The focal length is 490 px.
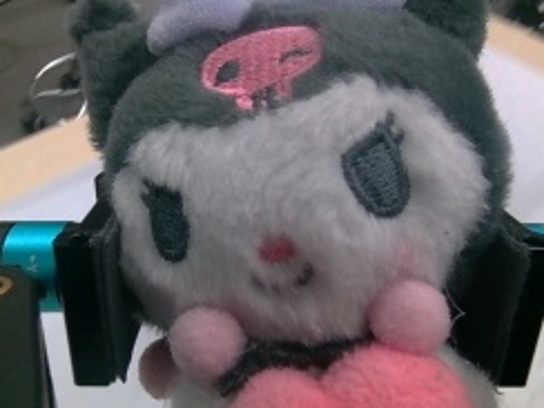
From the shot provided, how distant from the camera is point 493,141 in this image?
78mm

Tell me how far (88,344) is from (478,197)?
6.8 cm

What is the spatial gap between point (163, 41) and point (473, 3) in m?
0.054

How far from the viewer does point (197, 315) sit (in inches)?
2.94

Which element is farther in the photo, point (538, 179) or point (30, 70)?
point (30, 70)

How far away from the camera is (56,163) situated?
36.1 centimetres

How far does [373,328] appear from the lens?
7.3cm

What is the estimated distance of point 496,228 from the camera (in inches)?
3.25

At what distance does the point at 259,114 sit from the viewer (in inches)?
2.90

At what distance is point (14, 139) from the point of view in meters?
1.242

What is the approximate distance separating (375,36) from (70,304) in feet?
0.215

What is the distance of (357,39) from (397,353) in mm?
48

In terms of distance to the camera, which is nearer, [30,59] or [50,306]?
[50,306]

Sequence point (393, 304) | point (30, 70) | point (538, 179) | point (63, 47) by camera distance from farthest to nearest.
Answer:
point (63, 47) > point (30, 70) > point (538, 179) > point (393, 304)

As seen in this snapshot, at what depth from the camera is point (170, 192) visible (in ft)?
0.248

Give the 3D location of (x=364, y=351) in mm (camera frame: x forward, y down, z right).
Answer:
(71, 21, 13)

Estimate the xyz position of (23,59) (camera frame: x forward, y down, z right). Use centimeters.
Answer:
(148.2, -46.4, -79.5)
